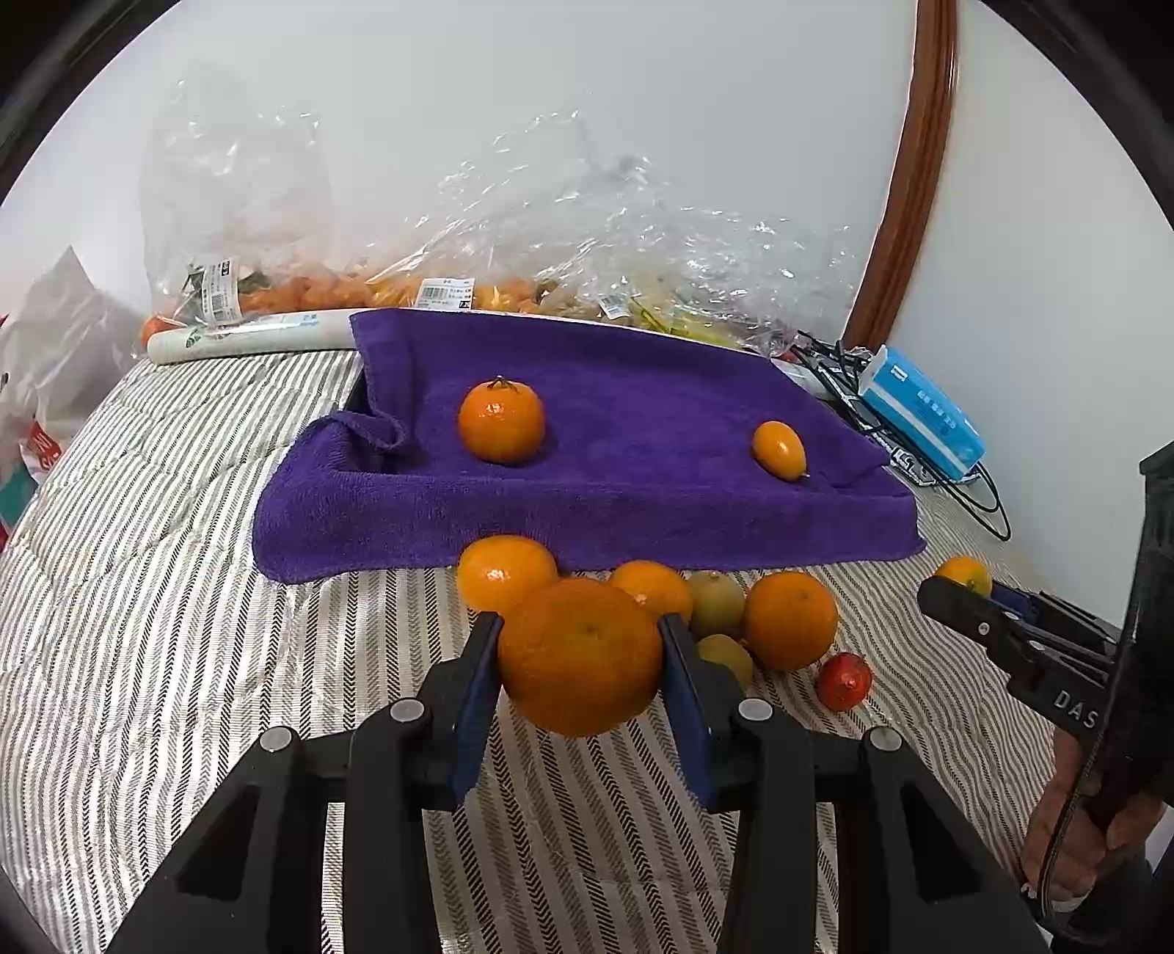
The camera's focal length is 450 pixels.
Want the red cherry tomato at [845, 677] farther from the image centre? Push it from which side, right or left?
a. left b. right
a
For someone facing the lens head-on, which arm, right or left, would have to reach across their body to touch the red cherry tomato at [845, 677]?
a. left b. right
b
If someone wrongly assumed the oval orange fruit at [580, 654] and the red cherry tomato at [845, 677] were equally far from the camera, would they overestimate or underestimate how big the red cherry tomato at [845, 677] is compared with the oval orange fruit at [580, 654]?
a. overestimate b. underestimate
b
